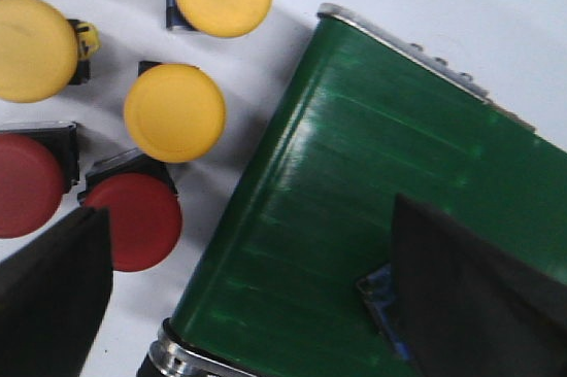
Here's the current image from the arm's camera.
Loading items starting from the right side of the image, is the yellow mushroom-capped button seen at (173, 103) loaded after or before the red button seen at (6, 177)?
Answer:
before
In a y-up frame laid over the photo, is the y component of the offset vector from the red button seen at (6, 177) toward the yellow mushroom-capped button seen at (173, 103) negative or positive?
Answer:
positive
